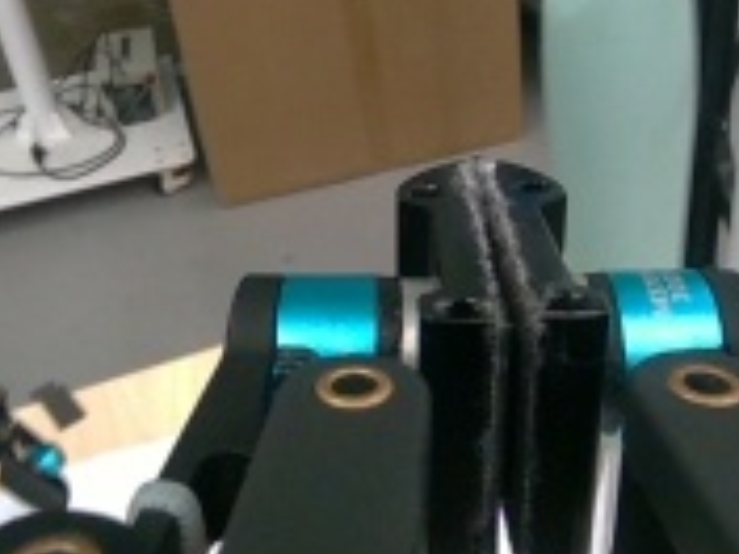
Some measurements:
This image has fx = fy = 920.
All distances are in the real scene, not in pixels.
A straight line from the spot at [31, 148] to the spot at [144, 253] would be 0.50m long.
Out of the spot at [39, 14] and the spot at [216, 253], the one further from the camera is the spot at [39, 14].
The camera is separated from the spot at [212, 342] by 1.70m.
The camera is separated from the spot at [526, 102] by 2.25m.
The actual distance between the spot at [526, 102] and the spot at [39, 14] is close to 1.31m.
The range from the camera to the spot at [144, 253] is 1.95m.
